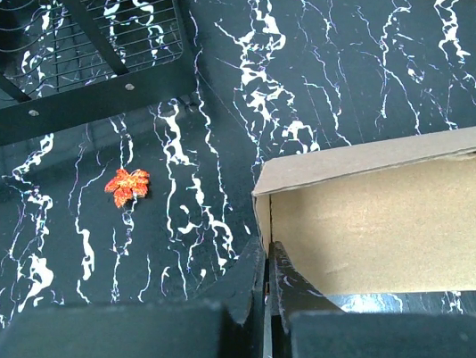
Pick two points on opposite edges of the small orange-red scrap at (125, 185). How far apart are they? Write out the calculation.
Actual size ≈ 4.4 cm
Edges: (110, 192), (149, 175)
Size in pixels = sqrt((149 - 110)^2 + (192 - 175)^2) = 43 px
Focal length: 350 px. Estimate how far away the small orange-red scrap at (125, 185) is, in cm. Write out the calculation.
Distance = focal length * actual size / size in pixels = 350 * 4.4 / 43 = 35.8 cm
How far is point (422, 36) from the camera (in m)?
0.37
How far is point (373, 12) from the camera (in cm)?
38.8
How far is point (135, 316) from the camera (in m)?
0.03
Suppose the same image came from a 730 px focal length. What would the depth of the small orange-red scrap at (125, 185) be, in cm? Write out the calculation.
Distance = focal length * actual size / size in pixels = 730 * 4.4 / 43 = 74.7 cm
